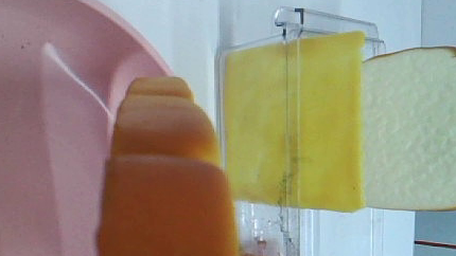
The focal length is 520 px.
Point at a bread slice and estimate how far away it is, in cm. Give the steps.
Pixel: (428, 97)
Edges: (429, 48), (429, 209)
Size in the image = 209 - 48 = 161 px
True size: about 10.0 cm
Distance = focal length * true size / size in the image = 520 * 10.0 / 161 = 32.3 cm
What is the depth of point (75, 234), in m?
0.22
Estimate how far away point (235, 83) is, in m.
0.29
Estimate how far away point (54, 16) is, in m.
0.18
